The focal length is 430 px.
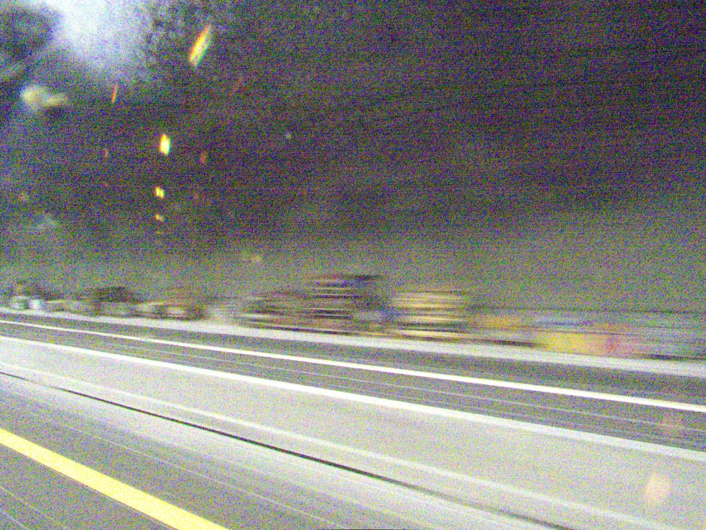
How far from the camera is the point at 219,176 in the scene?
45.5ft

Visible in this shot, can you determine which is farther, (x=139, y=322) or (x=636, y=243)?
(x=139, y=322)

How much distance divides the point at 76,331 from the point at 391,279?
8.73m

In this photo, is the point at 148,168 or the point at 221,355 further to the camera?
the point at 148,168

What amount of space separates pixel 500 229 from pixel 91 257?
1848 centimetres

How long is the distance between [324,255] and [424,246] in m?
3.22

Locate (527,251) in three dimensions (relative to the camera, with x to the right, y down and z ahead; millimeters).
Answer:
(3908, -276, 9642)

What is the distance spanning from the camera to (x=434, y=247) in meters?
10.9

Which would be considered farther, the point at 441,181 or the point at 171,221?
the point at 171,221

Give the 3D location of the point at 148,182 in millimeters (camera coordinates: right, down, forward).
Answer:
(-7325, -2851, 15765)

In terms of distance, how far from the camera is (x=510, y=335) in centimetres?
862

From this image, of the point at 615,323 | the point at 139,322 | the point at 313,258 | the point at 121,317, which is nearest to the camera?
the point at 615,323

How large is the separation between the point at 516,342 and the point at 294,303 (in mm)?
5502

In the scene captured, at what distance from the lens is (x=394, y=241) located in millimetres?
11479

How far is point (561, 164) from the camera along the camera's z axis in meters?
8.88

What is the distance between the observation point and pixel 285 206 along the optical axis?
1317 centimetres

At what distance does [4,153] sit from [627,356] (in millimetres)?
22876

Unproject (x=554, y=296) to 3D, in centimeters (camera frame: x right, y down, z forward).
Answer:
(438, 65, 927)

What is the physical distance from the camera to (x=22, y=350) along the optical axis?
668 cm

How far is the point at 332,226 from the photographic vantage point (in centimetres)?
1247

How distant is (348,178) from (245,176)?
11.9 ft

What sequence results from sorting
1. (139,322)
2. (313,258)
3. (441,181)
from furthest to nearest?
(139,322), (313,258), (441,181)

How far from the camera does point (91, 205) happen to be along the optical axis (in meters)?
18.5
